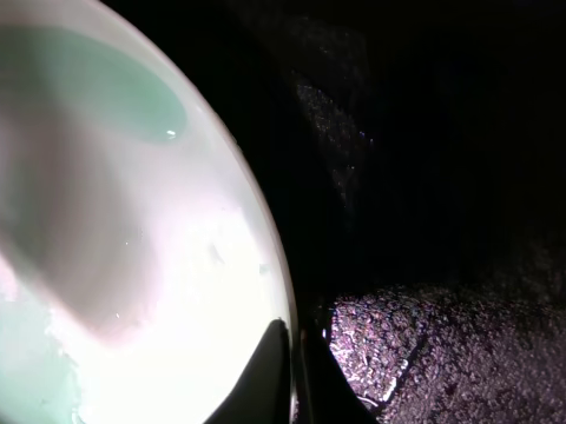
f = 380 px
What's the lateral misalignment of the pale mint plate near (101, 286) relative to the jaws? left by 2.4 inches
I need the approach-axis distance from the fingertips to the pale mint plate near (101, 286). 1.3 inches
